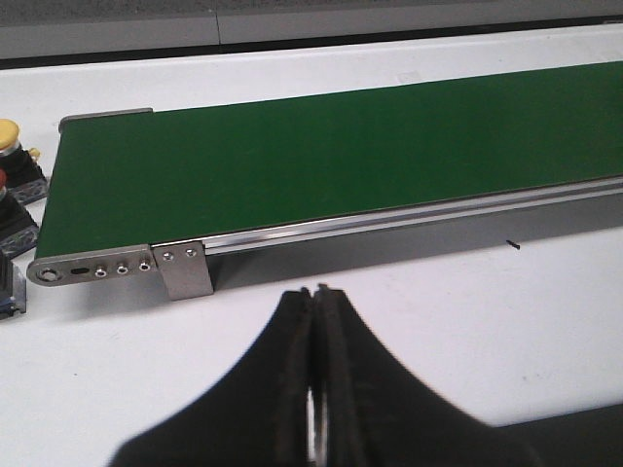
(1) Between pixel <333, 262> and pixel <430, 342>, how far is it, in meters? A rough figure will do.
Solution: 0.10
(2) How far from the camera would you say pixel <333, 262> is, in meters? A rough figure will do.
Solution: 0.41
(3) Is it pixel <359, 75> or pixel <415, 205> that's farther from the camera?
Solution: pixel <359, 75>
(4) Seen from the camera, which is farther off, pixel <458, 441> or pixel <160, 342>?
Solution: pixel <160, 342>
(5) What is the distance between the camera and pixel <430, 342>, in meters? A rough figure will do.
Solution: 0.36
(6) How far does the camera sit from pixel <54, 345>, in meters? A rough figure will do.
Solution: 0.35
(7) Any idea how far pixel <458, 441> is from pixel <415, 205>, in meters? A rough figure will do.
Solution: 0.31
